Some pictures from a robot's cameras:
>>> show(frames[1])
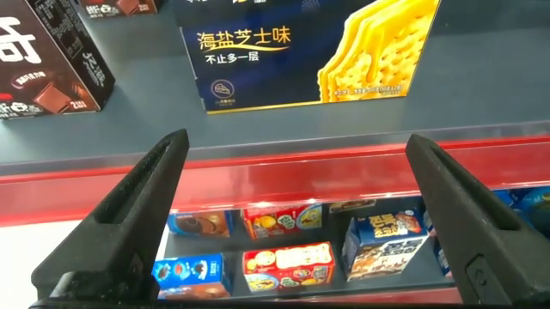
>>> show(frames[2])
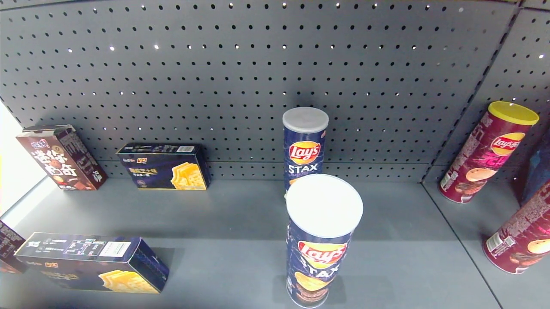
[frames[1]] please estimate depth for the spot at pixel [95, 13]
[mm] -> Around 344mm.
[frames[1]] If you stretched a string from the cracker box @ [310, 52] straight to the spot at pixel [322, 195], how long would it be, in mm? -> Around 103mm.
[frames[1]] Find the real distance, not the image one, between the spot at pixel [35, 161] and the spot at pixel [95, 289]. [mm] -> Around 186mm.
